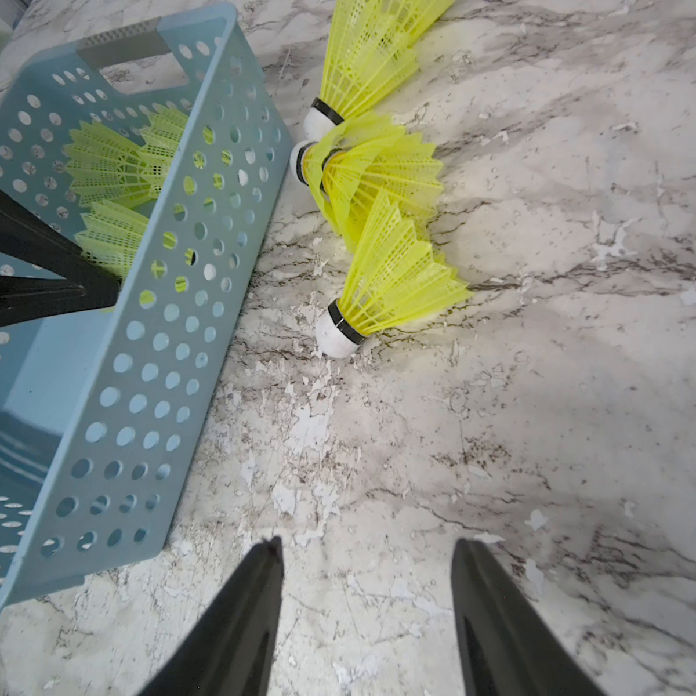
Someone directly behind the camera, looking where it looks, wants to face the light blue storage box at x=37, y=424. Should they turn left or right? left
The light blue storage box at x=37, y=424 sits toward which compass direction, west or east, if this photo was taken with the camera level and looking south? east
